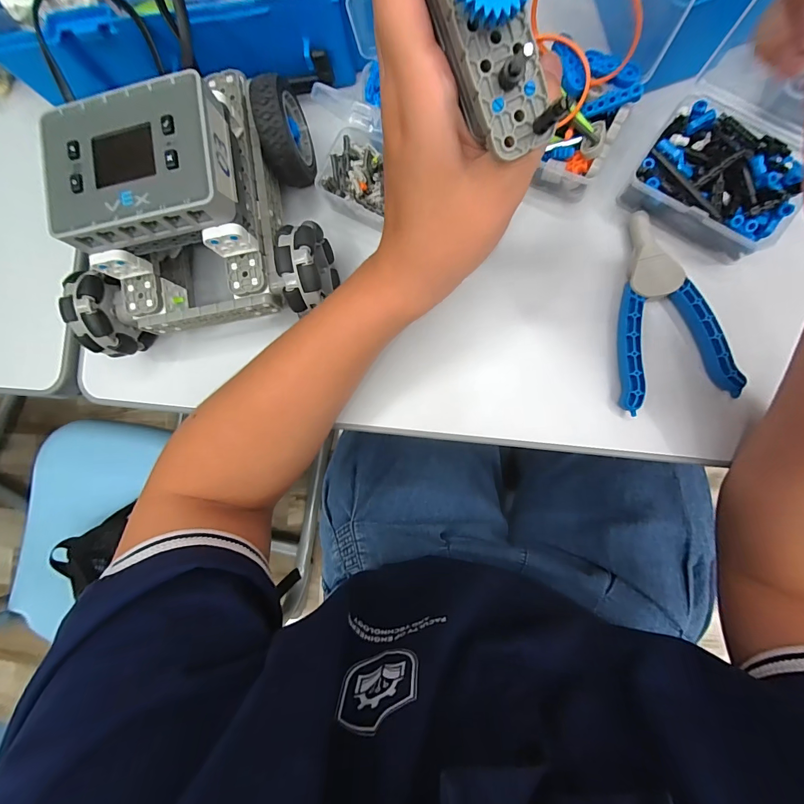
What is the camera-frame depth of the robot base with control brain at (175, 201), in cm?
24.9
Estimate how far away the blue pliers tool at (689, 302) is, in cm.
25.3
